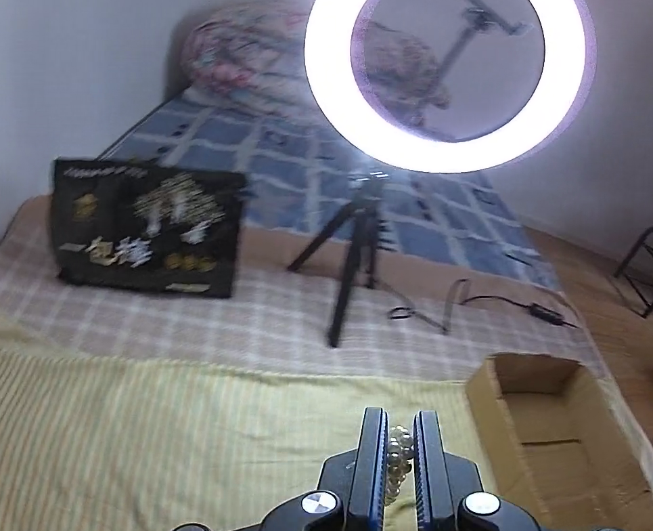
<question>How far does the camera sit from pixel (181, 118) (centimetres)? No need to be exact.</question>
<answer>Estimated at 99 centimetres.</answer>
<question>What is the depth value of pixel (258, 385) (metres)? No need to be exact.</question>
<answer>It's about 0.41 metres away.</answer>
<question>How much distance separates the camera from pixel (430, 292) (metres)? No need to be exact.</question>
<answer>Looks like 0.62 metres.</answer>
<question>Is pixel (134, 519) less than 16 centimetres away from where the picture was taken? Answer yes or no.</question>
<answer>no</answer>
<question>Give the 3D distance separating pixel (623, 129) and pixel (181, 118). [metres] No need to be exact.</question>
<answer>It comes to 1.85 metres.</answer>
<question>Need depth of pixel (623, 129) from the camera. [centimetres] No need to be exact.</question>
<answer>154 centimetres from the camera.</answer>
